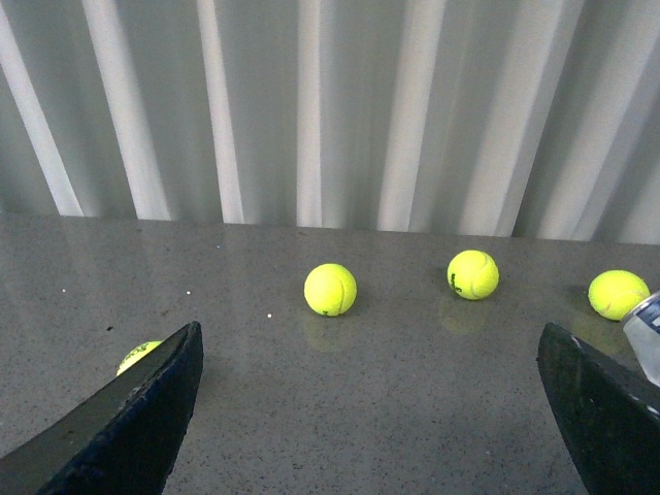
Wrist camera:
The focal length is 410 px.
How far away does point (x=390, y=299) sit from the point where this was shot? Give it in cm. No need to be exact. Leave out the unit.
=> 58
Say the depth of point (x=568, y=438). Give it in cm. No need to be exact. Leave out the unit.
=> 9
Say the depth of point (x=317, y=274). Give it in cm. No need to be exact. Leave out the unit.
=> 52
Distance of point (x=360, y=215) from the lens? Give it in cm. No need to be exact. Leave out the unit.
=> 75
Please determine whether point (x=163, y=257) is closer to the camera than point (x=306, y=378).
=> no
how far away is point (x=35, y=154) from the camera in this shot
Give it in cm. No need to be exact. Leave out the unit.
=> 68
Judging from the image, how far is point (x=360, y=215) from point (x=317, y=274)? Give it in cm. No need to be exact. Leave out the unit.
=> 26
